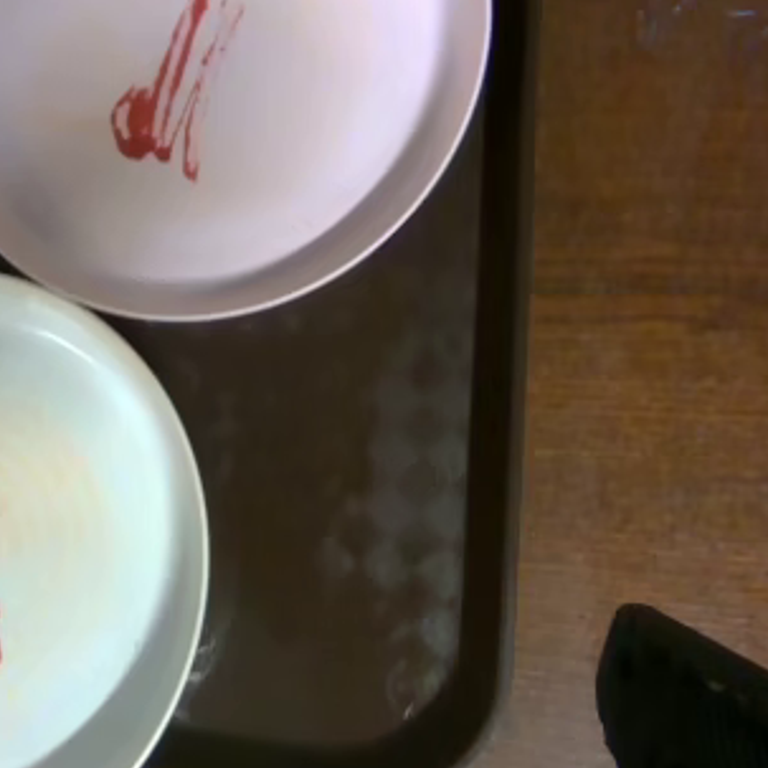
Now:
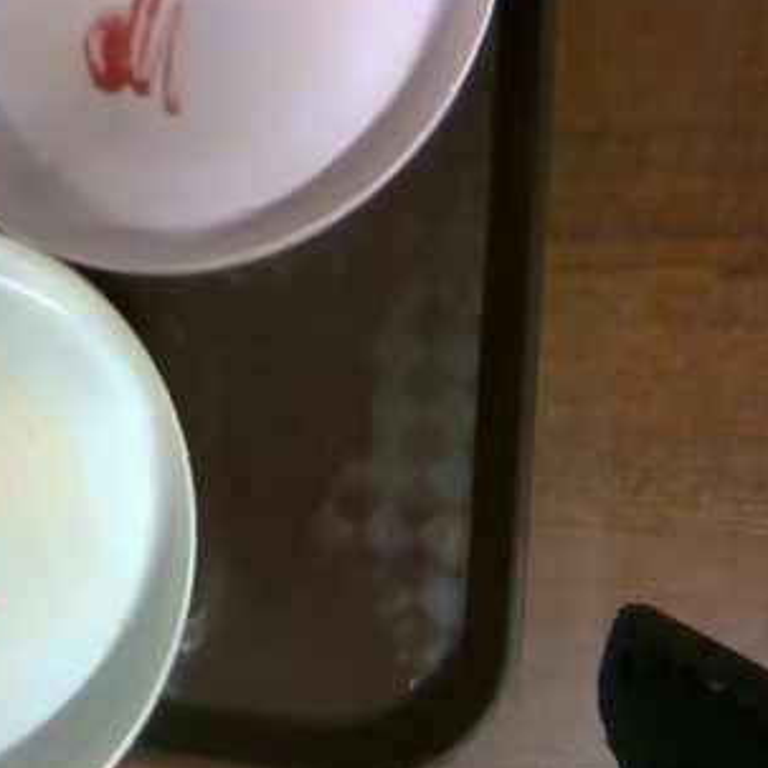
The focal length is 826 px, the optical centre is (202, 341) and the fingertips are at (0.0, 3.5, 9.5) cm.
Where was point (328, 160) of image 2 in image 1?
[333, 221]
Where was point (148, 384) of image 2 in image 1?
[165, 424]
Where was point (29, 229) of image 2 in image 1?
[57, 280]
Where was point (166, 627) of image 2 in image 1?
[178, 653]
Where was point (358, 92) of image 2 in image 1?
[360, 160]
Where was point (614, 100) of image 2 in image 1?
[591, 171]
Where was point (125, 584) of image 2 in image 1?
[141, 609]
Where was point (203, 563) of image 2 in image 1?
[214, 592]
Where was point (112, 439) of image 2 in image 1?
[130, 476]
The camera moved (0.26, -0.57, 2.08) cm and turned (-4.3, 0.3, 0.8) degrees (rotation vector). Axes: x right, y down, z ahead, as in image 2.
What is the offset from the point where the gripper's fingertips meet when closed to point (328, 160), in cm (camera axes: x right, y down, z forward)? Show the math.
In image 1: (333, 221)
Lens distortion: small
With the camera's turn undone = (333, 221) rotated by (4.3, -0.3, -0.8) degrees = (328, 155)
Parallax in y = 155 - 160 = -5 px, too small to triangulate
Depth ≈ 24.4 cm
Right of the camera = (x - centre x) · depth / focal length = (328 - 202) · 24.4 / 826 = 3.7 cm
Down from the camera = (y - centre y) · depth / focal length = (160 - 341) · 24.4 / 826 = -5.3 cm
Offset = (right, down, depth) - fingertips = (3.7, -5.3, 24.4) - (0.0, 3.5, 9.5) = (3.7, -8.8, 14.9) cm
If I closed now, would that point be between the fingertips? no
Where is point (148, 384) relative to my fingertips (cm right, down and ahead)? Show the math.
In image 1: (165, 424)
Lens distortion: small
With the camera's turn undone = (165, 424) rotated by (4.3, -0.3, -0.8) degrees = (162, 362)
Parallax in y = 362 - 384 = -22 px
Pixels from centre = 362 - 341 = 21 px
Depth = (focal length · move down - pixels from centre · move ahead) / parallax = (826 · (-0.57) - 21 · 2.08) / (-22) = (-470.82 - 43.68) / (-22) = -514.5 / (-22) = 23.4 cm
Right of the camera = (x - centre x) · depth / focal length = (148 - 202) · 23.4 / 826 = -1.5 cm
Down from the camera = (y - centre y) · depth / focal length = (384 - 341) · 23.4 / 826 = 1.2 cm
Offset = (right, down, depth) - fingertips = (-1.5, 1.2, 23.4) - (0.0, 3.5, 9.5) = (-1.5, -2.3, 13.9) cm
If I closed now, would that point be between the fingertips? no
